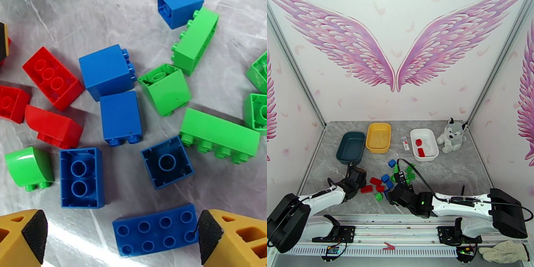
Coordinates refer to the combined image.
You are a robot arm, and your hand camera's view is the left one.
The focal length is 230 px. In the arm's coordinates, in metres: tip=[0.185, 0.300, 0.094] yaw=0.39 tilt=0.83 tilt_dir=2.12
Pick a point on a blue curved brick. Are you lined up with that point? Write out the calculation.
Blue curved brick: at (155, 228)
Spot straight below the gripper: (140, 207)
Error right in the image ≈ 0.013 m
Error up in the image ≈ -0.016 m
Image right, in the arm's axes = (cos(yaw), sin(yaw)) = (cos(0.39), sin(0.39)) = (0.925, 0.380)
Image up, in the arm's axes = (-sin(yaw), cos(yaw)) = (-0.380, 0.925)
Move = error right · image right + error up · image up = 0.013 · (0.925, 0.380) + (-0.016) · (-0.380, 0.925) = (0.018, -0.010) m
New position = tip + move = (0.185, 0.300) + (0.018, -0.010) = (0.203, 0.290) m
Length of the move = √(0.018² + (-0.010)²) = 0.021 m
Lined up (within 0.02 m)? 0.021 ≥ 0.02, so no
